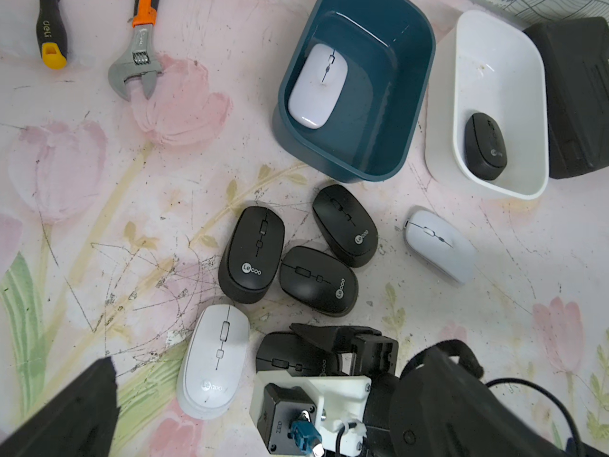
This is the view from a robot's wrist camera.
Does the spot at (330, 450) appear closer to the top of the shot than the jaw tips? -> No
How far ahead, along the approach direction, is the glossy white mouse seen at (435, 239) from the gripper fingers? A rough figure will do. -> Roughly 11 in
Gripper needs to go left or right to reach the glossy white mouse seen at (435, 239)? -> Right
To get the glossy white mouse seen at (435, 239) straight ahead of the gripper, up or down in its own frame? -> Down
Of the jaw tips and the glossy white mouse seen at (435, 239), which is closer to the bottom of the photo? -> The jaw tips
